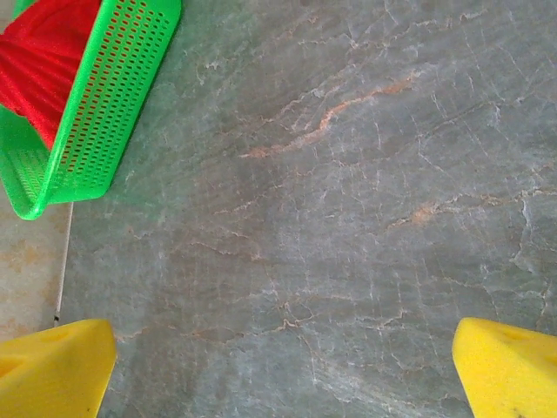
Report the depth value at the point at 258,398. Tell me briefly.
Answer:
The z-distance from the camera to the point at 258,398 is 32.0 cm.
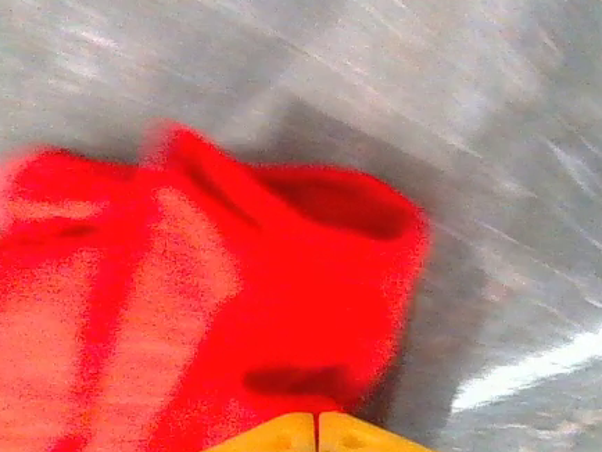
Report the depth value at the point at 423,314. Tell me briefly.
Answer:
The z-distance from the camera to the point at 423,314 is 14.3 cm.
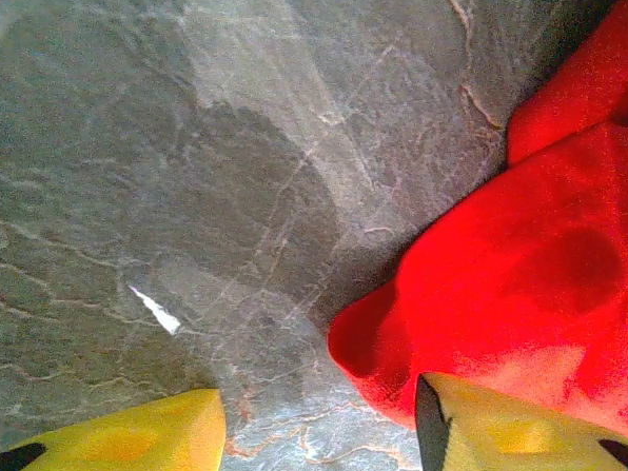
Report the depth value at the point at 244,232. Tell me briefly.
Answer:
The z-distance from the camera to the point at 244,232 is 7.3 cm.
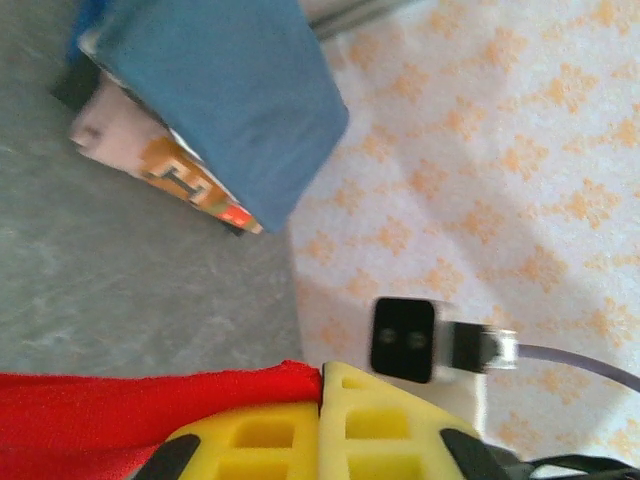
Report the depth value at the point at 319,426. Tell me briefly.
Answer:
The z-distance from the camera to the point at 319,426 is 6.3 cm.
